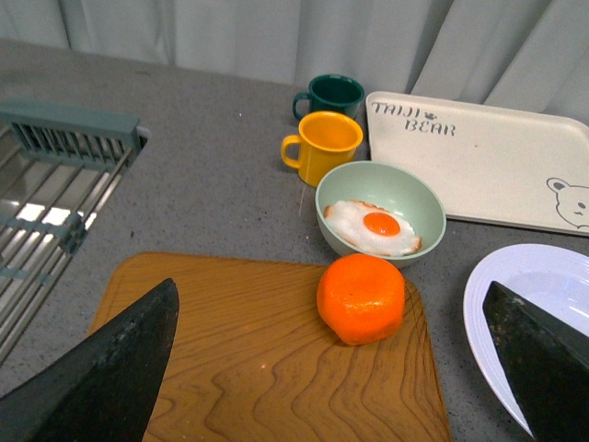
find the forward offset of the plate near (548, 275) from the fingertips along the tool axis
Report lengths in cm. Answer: 22.2 cm
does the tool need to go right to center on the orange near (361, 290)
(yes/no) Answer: Yes
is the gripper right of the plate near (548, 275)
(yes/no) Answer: No
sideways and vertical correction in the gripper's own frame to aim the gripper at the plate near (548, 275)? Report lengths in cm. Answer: Right by 25.4 cm, down by 16.6 cm
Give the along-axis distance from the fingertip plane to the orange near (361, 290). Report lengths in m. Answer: 0.146 m
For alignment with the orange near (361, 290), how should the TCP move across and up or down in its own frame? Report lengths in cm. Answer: Right by 4.3 cm, down by 12.1 cm
